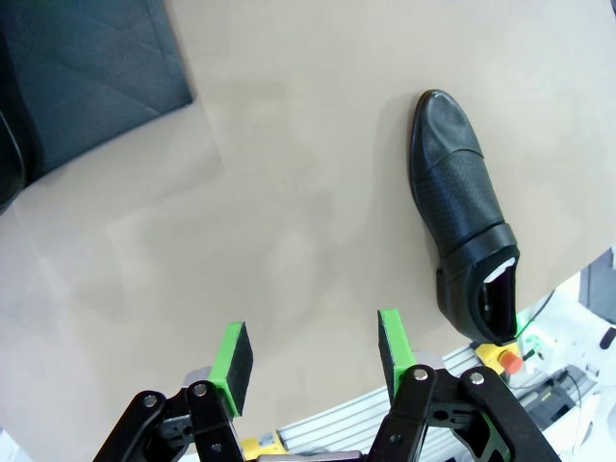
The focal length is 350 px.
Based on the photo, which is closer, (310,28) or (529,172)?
(310,28)

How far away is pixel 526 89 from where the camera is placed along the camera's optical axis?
1.165 feet

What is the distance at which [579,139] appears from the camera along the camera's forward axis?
397 millimetres

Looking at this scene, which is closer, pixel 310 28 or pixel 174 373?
pixel 310 28

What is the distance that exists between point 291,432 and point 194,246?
18.04 inches

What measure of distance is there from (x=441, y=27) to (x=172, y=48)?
27.8 centimetres

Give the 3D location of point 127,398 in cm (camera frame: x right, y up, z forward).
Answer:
(-21.9, -19.5, 35.1)

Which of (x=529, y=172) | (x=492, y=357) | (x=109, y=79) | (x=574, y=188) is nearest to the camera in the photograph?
(x=109, y=79)

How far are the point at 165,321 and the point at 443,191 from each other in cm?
30.9

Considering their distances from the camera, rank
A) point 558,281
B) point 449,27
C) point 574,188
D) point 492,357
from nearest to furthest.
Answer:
point 449,27 < point 574,188 < point 558,281 < point 492,357

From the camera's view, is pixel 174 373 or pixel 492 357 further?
pixel 492 357

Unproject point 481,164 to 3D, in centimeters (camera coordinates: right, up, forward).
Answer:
(17.5, 7.4, 31.8)

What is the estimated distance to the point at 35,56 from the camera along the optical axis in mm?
171

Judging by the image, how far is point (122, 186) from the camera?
29.1 cm

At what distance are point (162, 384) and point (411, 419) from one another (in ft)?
1.185

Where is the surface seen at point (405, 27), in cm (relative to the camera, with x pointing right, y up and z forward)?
(10.0, 21.6, 30.5)

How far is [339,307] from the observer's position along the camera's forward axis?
1.234 ft

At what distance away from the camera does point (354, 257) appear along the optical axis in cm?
36.3

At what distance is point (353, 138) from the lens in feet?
1.074

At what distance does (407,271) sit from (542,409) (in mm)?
891

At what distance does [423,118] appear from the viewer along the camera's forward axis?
1.019ft

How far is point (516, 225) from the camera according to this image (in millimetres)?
405

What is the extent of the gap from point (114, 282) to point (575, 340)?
76.8cm
